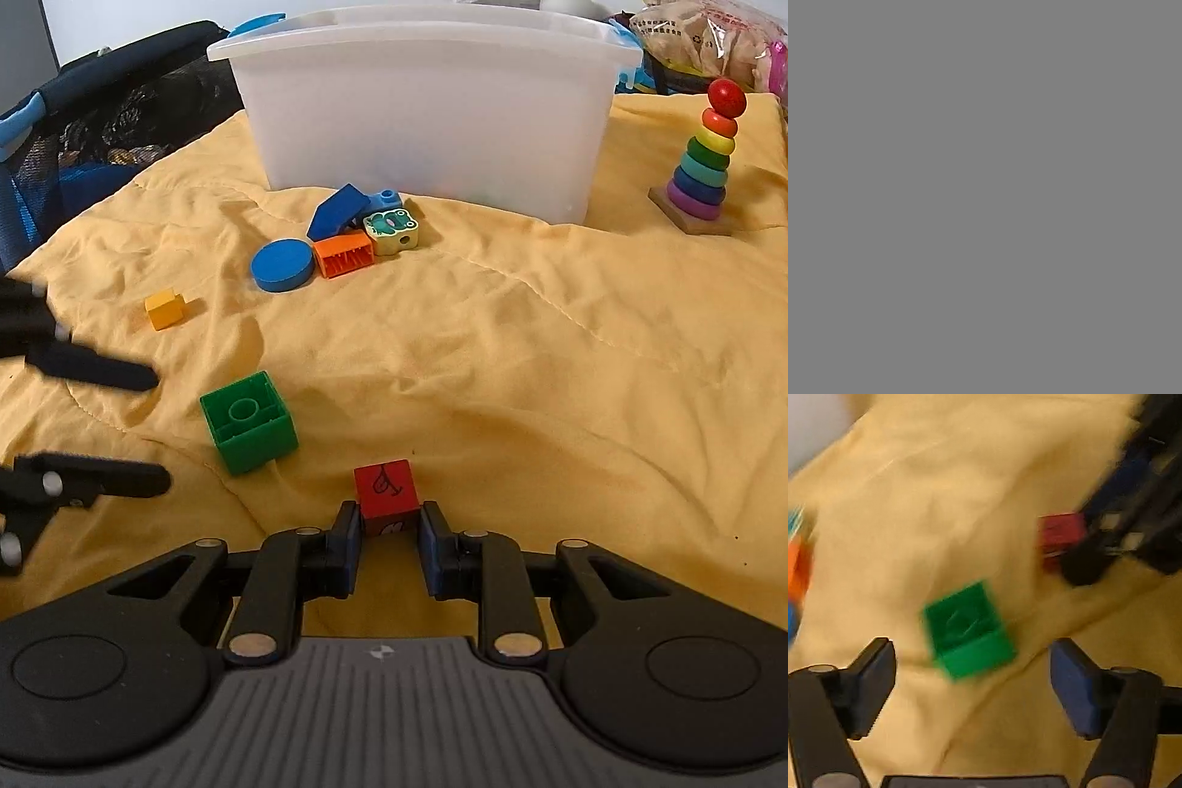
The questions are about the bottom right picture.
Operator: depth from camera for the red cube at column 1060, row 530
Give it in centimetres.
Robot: 20.3
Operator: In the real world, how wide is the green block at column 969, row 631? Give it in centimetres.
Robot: 3.0
